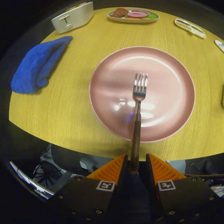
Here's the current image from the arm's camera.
Query: Can you tell if the plate near [173, 93] is more than 240 mm away from the camera? Return a boolean.
Result: false
Query: Farther one, the fork near [138, 105] or the surface at [186, 170]? Tell me briefly.
Result: The surface at [186, 170] sits farther back.
Query: How far away from the viewer does the surface at [98, 147] sit (millimetres)? Tell me briefly.
Result: Around 182 mm.
Query: what's the real distance the fork near [138, 105] to the plate near [173, 93]
Report lengths in millimetres. Tell me briefly.
Result: Estimated: 78 mm.
Query: Find the real distance, not the image one, between the surface at [157, 147] and the surface at [142, 153]. Report lengths in millimetres. Tell me briefly.
Result: They're about 34 mm apart.
Query: i need the depth for the surface at [177, 149]
Report lengths in millimetres. Tell me briefly.
Result: It's about 169 mm away.
Query: Distance of the surface at [142, 153] from the lens (millimetres)? Tell me briefly.
Result: The surface at [142, 153] sits about 176 mm away.
